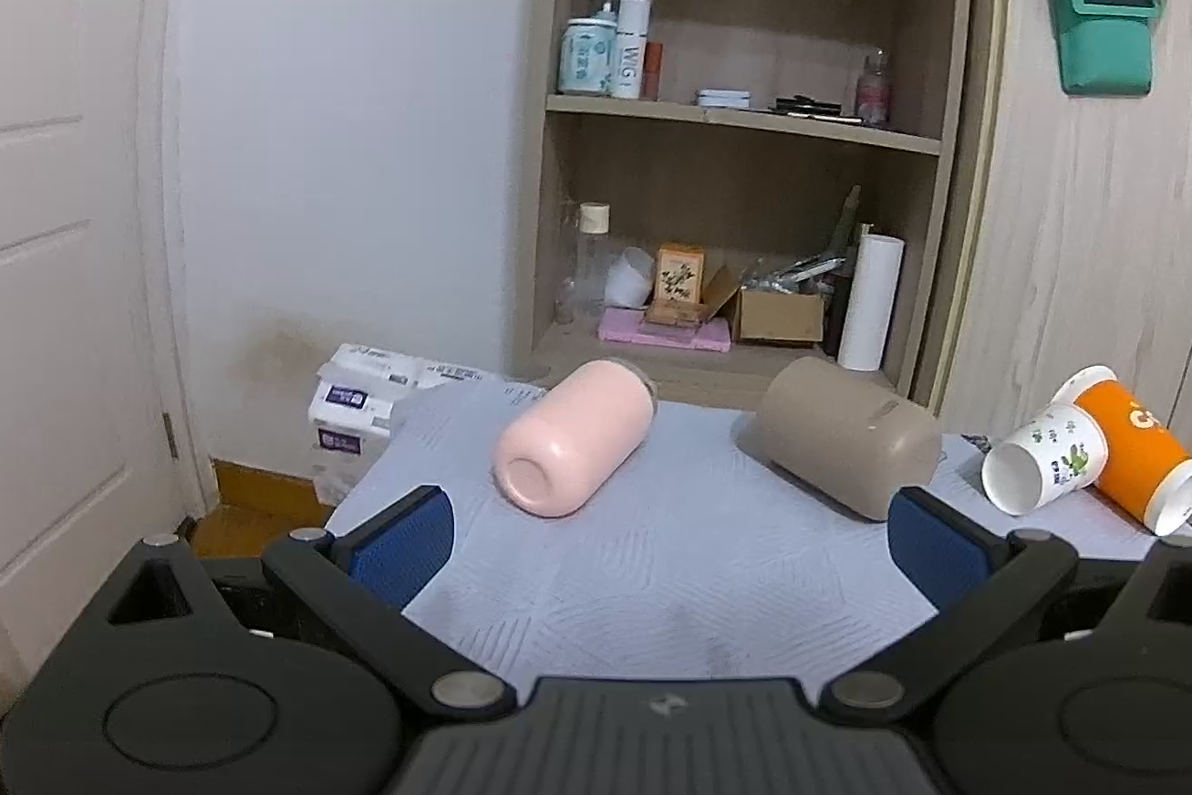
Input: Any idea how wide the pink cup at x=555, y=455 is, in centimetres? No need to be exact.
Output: 6 centimetres.
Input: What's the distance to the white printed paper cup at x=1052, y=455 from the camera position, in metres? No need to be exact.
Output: 0.39 metres.
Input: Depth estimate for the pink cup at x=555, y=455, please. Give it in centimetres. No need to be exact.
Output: 35 centimetres.
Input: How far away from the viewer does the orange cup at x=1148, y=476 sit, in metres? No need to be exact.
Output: 0.38 metres.
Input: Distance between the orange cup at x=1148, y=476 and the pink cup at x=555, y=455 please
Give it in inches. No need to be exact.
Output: 16 inches.
